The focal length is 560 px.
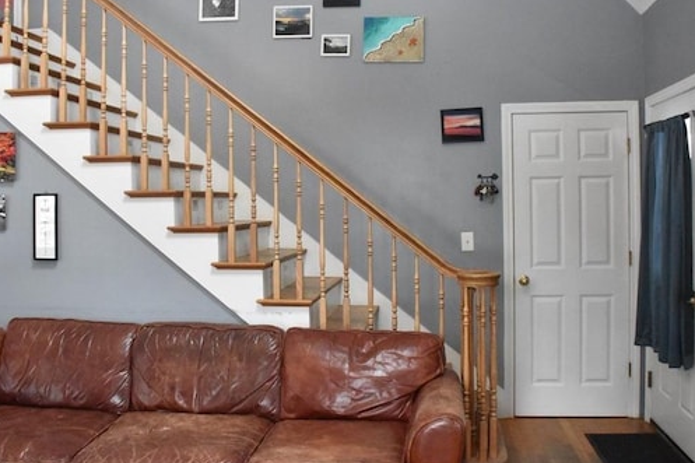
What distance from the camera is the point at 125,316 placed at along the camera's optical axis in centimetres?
307

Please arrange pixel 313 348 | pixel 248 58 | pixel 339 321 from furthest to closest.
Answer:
pixel 248 58 > pixel 339 321 > pixel 313 348

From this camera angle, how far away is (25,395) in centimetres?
273

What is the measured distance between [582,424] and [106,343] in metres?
2.86

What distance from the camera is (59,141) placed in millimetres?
2982

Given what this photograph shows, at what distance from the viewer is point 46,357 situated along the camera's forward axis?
9.08 ft

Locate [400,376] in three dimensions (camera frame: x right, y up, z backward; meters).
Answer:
(0.24, -0.67, -2.61)

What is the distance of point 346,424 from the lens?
99.7 inches

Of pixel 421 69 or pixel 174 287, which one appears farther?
pixel 421 69

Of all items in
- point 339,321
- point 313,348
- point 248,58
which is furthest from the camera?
point 248,58

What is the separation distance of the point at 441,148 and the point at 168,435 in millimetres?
2381

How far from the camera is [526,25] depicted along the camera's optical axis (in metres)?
3.63

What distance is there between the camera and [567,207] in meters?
3.65

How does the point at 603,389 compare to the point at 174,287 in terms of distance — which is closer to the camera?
the point at 174,287

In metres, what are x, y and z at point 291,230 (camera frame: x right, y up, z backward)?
(-0.39, 0.01, -3.87)

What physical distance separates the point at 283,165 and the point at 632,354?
260 centimetres

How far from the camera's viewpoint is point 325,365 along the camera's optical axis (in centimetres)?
263

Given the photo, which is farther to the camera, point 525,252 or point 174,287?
point 525,252

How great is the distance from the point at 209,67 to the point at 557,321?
2.91 m

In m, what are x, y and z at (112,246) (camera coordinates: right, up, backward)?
(-1.28, -0.08, -3.04)

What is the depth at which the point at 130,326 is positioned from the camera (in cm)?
284

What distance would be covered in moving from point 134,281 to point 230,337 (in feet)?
2.29

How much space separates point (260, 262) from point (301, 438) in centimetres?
91
